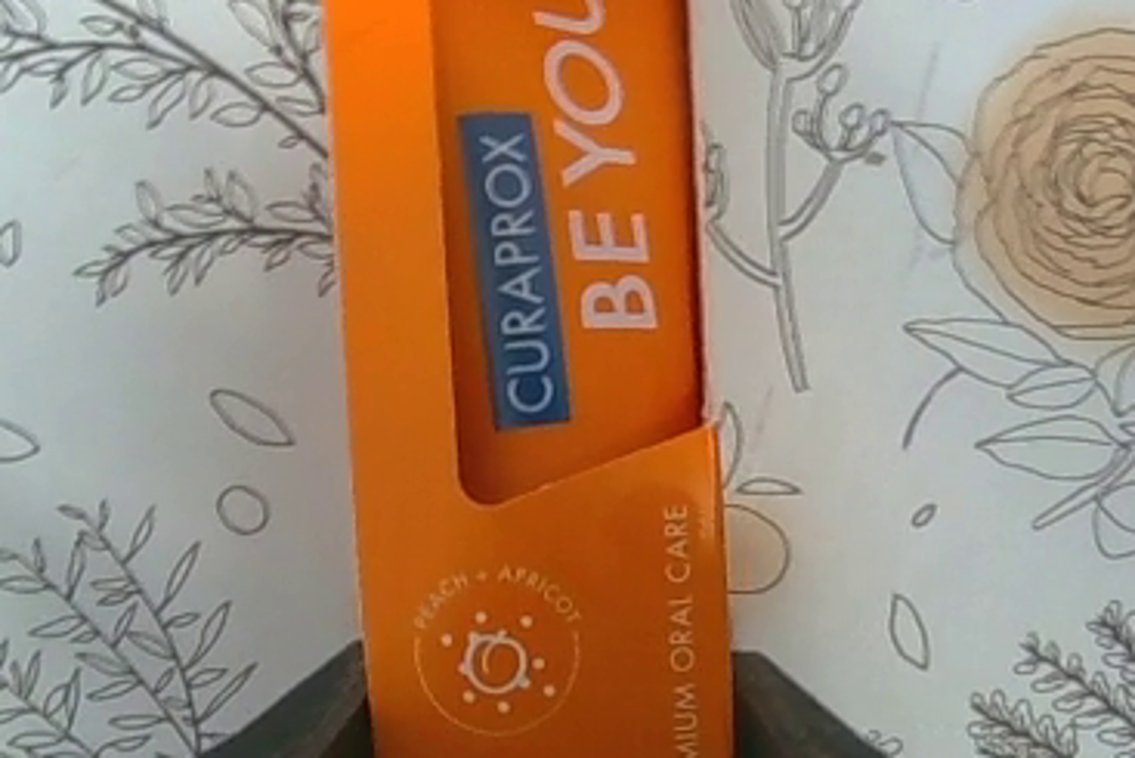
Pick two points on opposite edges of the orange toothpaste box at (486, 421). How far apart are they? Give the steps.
Actual span: about 3.6 cm
Endpoints: (354, 429), (703, 410)
Span in pixels = sqrt((703 - 354)^2 + (429 - 410)^2) = 350 px
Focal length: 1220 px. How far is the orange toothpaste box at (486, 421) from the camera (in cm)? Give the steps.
Depth = focal length * actual span / span in pixels = 1220 * 3.6 / 350 = 12.5 cm
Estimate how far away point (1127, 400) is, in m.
0.153
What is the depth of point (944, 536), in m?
0.153
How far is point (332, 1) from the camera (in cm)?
11.7
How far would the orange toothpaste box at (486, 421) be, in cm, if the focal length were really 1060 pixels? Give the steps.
Depth = focal length * actual span / span in pixels = 1060 * 3.6 / 350 = 10.9 cm
